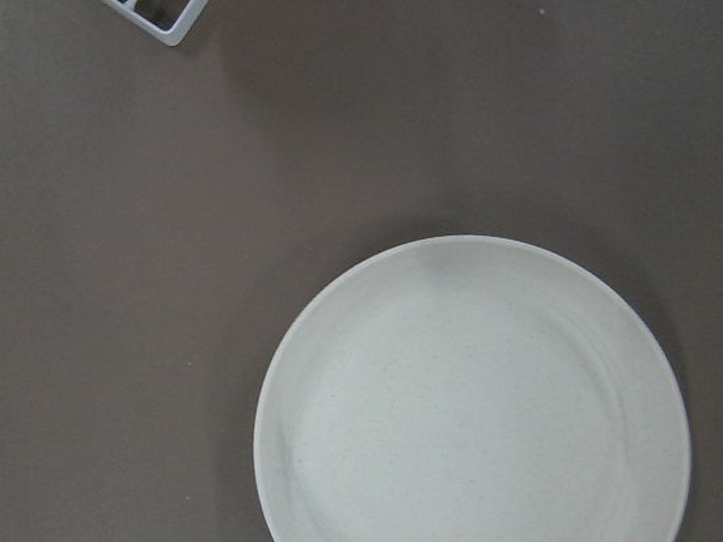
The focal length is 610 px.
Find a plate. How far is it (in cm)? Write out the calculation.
Pixel: (474, 444)
Opposite edges: (256, 424), (686, 424)
Apparent size = 686 - 256 = 430 px
Real size ≈ 20.1 cm
Depth = focal length · real size / apparent size = 610 · 20.1 / 430 = 28.5 cm
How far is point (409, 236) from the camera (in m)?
0.312
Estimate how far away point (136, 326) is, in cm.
31.4
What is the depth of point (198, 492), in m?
0.312
